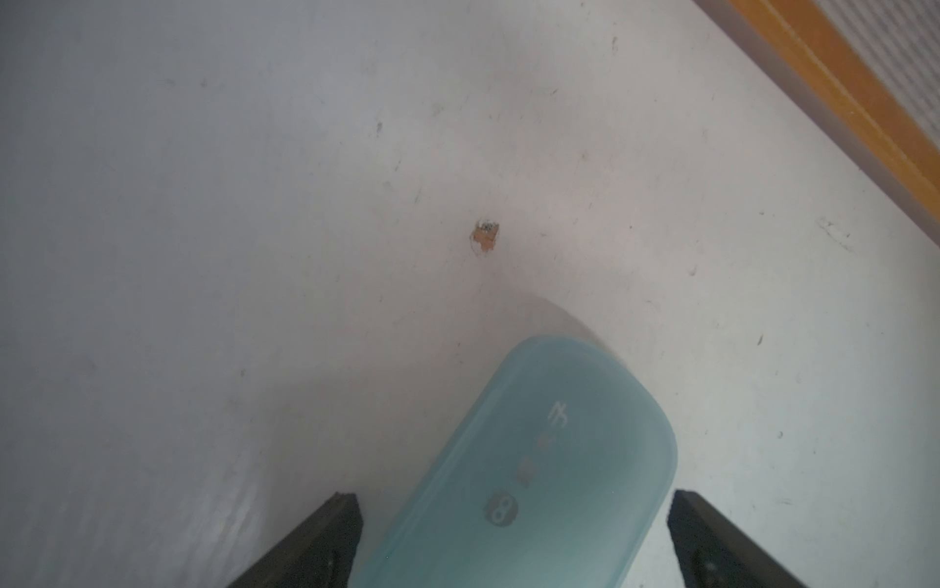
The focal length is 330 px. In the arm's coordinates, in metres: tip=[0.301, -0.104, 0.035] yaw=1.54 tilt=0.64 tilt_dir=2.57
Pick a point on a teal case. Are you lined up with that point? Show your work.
Teal case: pixel (536, 501)
Spot straight below the gripper: (485, 482)
Gap right in the picture: about 0.018 m
Gap up in the picture: about -0.007 m
Picture right, in the arm's axes = (cos(yaw), sin(yaw)) = (cos(1.54), sin(1.54)) = (0.031, 1.000)
Picture up, in the arm's axes = (-sin(yaw), cos(yaw)) = (-1.000, 0.031)
Move = gap right * picture right + gap up * picture up = 0.018 * (0.031, 1.000) + (-0.007) * (-1.000, 0.031) = (0.008, 0.018) m
Goal = tip + move = (0.301, -0.104) + (0.008, 0.018) = (0.309, -0.086) m
Length of the move = sqrt(0.008^2 + 0.018^2) = 0.01970 m
Lined up (within 0.02 m)? 0.01970 < 0.02, so yes
